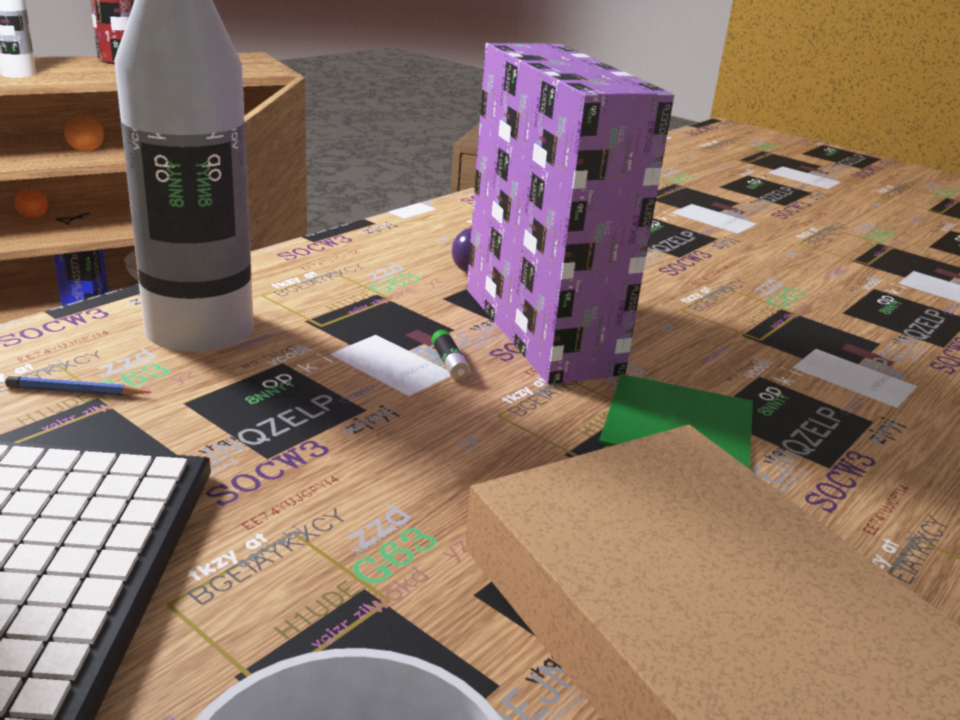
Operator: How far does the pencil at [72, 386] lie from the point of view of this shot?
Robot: 56.7 cm
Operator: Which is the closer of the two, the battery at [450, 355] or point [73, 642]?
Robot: point [73, 642]
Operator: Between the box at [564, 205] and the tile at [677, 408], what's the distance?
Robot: 15.5 cm
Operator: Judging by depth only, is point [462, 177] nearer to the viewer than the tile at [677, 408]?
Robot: no
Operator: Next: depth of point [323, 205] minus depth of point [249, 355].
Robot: 287.8 cm
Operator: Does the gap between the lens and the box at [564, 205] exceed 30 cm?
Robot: yes
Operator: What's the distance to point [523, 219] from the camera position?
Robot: 63.3 cm
